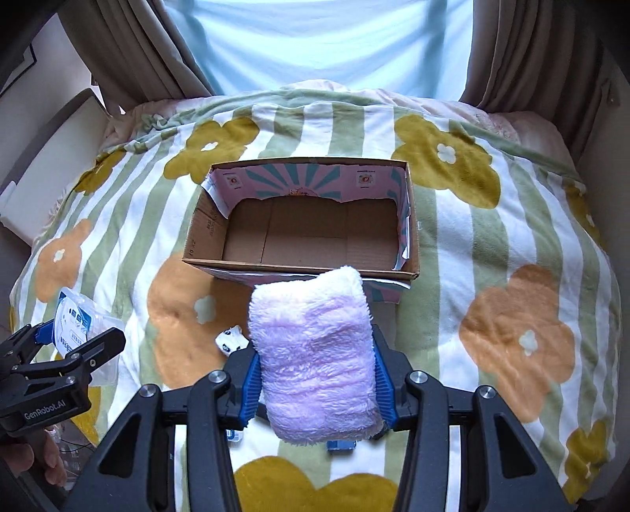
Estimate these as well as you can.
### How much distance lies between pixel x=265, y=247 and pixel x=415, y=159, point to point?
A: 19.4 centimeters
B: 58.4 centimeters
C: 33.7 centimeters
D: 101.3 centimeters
C

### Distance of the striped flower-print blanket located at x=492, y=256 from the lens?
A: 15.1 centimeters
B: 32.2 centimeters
B

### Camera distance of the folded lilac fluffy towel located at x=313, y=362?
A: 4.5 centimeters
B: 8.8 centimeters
B

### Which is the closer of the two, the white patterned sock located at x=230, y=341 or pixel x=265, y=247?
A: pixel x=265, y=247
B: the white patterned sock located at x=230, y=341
B

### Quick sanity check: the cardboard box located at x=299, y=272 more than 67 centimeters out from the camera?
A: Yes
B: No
B

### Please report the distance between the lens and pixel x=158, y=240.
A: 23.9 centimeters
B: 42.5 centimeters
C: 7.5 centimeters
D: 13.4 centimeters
B

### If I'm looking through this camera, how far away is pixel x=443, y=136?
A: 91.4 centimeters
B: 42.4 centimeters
B

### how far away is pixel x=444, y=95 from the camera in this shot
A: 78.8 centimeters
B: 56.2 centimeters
B

